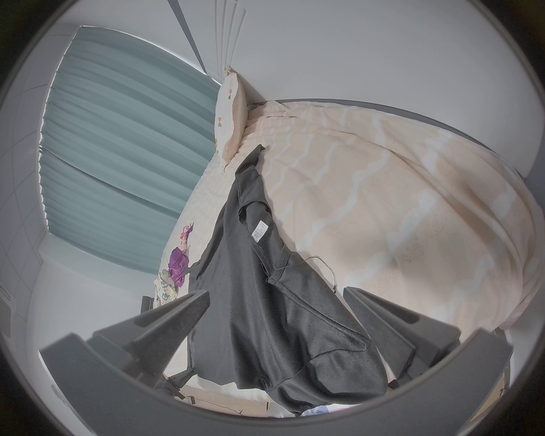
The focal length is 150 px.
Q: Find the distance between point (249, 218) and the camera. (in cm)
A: 27.8cm
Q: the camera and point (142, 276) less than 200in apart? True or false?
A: true
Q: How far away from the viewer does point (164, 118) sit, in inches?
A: 42.0in
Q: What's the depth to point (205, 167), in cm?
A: 154.0cm
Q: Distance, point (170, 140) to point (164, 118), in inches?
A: 9.0in
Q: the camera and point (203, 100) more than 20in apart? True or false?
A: true
